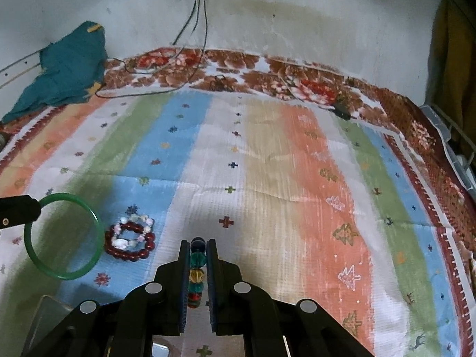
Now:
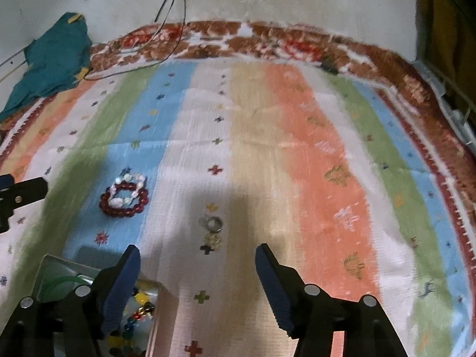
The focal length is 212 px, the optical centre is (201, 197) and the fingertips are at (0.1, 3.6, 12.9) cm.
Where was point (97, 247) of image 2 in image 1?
[97, 288]
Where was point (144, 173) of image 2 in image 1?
[151, 216]
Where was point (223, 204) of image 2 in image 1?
[231, 259]
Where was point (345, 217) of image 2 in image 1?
[348, 276]
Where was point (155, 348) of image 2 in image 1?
out of view
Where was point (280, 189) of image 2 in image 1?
[290, 247]
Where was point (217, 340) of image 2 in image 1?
out of view
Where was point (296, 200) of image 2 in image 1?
[304, 259]
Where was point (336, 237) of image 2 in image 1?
[338, 297]
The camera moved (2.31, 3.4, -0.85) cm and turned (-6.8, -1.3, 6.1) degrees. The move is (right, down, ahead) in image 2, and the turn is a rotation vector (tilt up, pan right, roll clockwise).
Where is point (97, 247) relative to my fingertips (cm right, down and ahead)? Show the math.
Same point in image 1: (97, 288)
Lens distortion: too large to triangulate
Depth by eye ≈ 25.4 cm
Right of the camera ≈ -13.8 cm
Down from the camera ≈ 6.7 cm
Offset = (right, down, depth) - fingertips = (-13.8, 6.7, 25.4) - (0.1, 3.6, 12.9) = (-13.9, 3.1, 12.5) cm
Between the fingers? no
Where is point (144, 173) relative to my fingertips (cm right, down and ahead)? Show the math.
Same point in image 1: (151, 216)
Lens distortion: small
With the camera's turn undone = (151, 216) rotated by (6.8, 1.3, -6.1) degrees = (157, 196)
Parallax in y = 196 - 173 = 23 px
Pixels from centre = 196 - 197 = -1 px
Depth = (focal length × move down - pixels from centre × move ahead) / parallax = (212 × 3.4 - (-1) × (-0.85)) / 23 = (720.8 - 0.85) / 23 = 719.95 / 23 = 31.3 cm
Right of the camera ≈ -8.7 cm
Down from the camera ≈ -3.6 cm
Offset = (right, down, depth) - fingertips = (-8.7, -3.6, 31.3) - (0.1, 3.6, 12.9) = (-8.8, -7.2, 18.4) cm
Between the fingers? no
